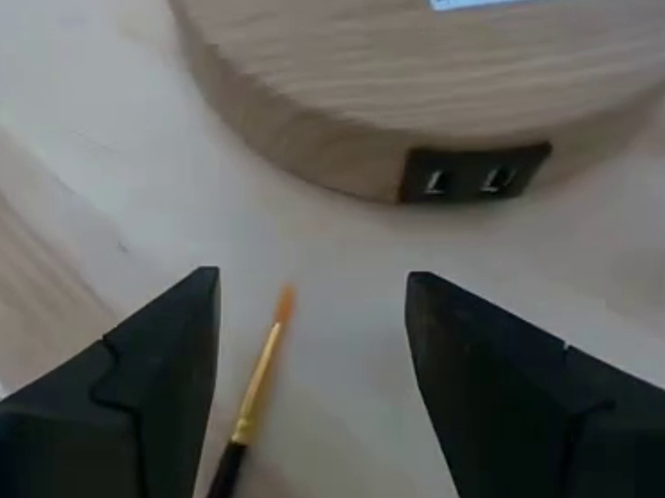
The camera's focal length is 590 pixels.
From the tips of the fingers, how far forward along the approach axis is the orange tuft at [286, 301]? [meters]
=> 0.018 meters.
